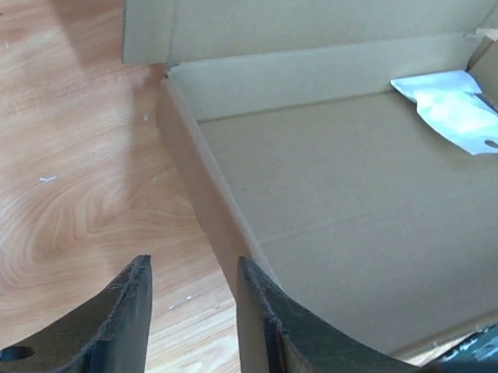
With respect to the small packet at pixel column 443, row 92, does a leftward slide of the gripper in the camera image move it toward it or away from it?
away from it
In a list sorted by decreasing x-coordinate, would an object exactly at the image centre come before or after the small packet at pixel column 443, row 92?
after
